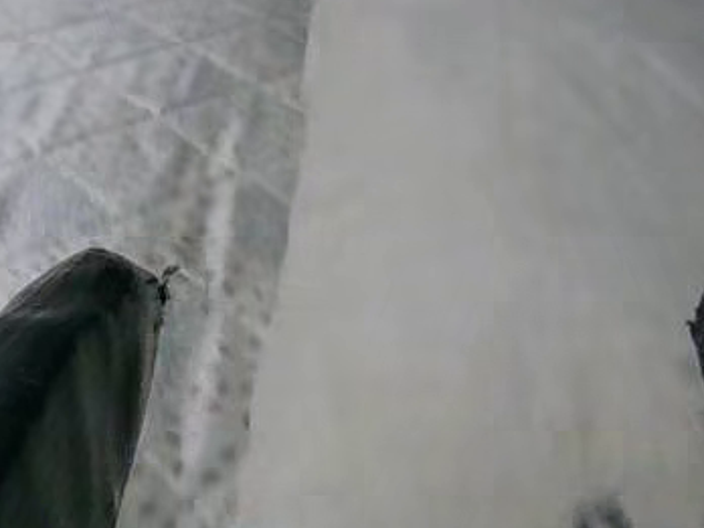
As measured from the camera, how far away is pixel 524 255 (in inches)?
11.08

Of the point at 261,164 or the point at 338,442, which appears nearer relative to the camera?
the point at 338,442

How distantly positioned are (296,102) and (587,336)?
18.32 inches

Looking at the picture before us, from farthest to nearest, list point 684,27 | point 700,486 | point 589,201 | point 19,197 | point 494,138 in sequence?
point 19,197
point 684,27
point 494,138
point 589,201
point 700,486

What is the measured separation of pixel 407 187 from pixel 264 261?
194 mm

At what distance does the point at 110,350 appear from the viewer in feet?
0.27

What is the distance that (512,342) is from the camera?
0.843 ft

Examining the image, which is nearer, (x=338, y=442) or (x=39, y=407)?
(x=39, y=407)

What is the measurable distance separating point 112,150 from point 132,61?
14.7 centimetres

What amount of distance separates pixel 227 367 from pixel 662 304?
25.0cm

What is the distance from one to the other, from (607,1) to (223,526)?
32.2 centimetres

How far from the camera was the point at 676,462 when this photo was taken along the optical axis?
0.733 feet

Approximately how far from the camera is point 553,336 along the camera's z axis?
0.833ft

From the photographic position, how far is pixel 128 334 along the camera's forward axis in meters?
0.09

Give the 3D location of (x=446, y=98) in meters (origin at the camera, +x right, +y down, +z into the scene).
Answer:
(0.043, -0.076, 0.378)

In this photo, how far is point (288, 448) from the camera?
27.0 centimetres

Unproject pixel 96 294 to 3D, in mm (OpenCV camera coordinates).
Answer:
(-26, 3, 85)

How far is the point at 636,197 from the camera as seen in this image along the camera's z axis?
29.4cm

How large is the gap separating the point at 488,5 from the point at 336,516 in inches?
12.09

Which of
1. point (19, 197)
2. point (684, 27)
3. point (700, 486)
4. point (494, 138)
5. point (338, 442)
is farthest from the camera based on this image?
point (19, 197)

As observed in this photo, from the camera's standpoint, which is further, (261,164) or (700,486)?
(261,164)

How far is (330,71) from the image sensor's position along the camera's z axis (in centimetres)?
50.3

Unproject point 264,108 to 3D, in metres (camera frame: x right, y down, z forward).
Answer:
(-0.071, -0.125, 0.664)
